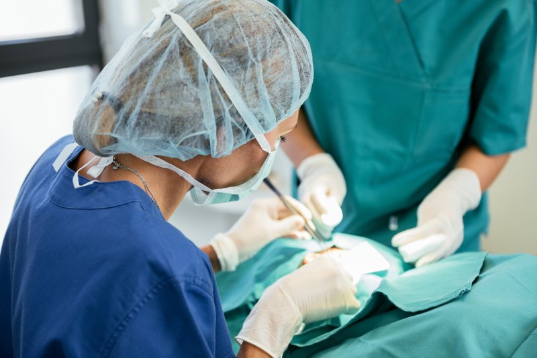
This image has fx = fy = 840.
Need depth of the white latex glove seen at (x=258, y=230) from the camera. In metres, please. Roughly is fine.
Answer:
approximately 1.2 m
Need depth of the spot at pixel (x=351, y=80) from the camera. In metres, please. Roughly is fine.
Answer:
approximately 1.2 m
Need depth of the metal dental instrument seen at (x=297, y=212) from the camera. In metres, please. Roughly is fine.
Answer:
approximately 1.2 m
Need depth of the silver necklace chain seen at (x=138, y=175) from the camera. In metres, please. Roughly is fine.
Answer:
approximately 1.0 m
Need depth of the spot at pixel (x=20, y=57) from the camera. In metres, please. Roughly is fine.
Answer:
approximately 1.6 m
Need depth of the spot at pixel (x=143, y=287) from the camera. In metres, please. Roughly is fine.
Answer:
approximately 0.9 m
what depth is the spot at pixel (x=101, y=291) at
In metres, please. Roughly is fine.
Answer:
approximately 0.9 m
Please estimate how far the silver necklace chain seen at (x=138, y=175) lies from the white latex glove seen at (x=258, y=230). In metres, please. Roughly is fine.
Answer:
approximately 0.3 m
